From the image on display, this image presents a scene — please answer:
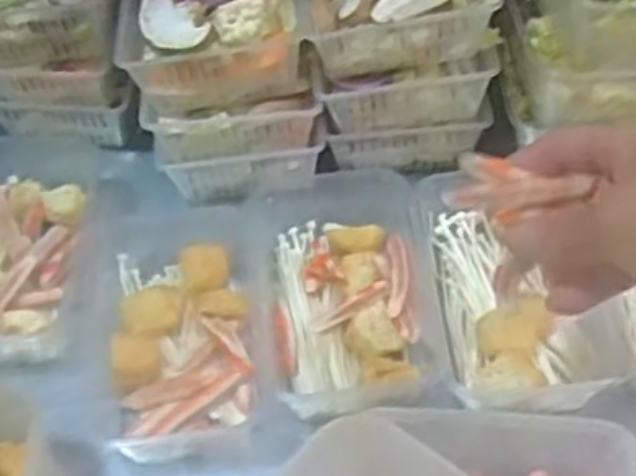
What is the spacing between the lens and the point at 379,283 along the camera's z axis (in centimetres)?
59.9

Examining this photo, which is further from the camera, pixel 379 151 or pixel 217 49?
pixel 379 151

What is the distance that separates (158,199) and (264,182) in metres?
0.10

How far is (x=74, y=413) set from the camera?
0.62m

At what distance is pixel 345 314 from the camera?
59.2 cm

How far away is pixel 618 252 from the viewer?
0.37 meters

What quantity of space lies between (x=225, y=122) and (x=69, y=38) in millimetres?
113

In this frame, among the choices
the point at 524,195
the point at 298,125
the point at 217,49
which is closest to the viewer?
the point at 524,195

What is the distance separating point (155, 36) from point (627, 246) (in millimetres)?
318

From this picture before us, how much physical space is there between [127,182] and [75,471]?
0.738 ft

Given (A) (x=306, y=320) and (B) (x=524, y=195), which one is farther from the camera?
(A) (x=306, y=320)

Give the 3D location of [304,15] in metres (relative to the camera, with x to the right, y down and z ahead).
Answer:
(-0.008, -0.132, 0.582)

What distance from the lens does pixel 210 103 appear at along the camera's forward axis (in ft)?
1.98

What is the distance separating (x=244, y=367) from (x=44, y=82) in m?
0.24

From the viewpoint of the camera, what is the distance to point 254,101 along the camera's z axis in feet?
2.00

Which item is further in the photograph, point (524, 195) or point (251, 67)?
point (251, 67)

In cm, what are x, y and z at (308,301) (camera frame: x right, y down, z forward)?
(-0.6, 4.0, 61.3)

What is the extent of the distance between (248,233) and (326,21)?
14.9 centimetres

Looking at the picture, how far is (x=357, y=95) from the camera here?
614mm

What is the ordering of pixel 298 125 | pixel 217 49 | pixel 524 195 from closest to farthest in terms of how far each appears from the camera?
1. pixel 524 195
2. pixel 217 49
3. pixel 298 125

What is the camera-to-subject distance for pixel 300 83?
0.60m

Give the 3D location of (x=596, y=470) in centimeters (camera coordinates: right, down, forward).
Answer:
(14.5, 12.1, 51.8)

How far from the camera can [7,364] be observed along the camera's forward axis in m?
0.61
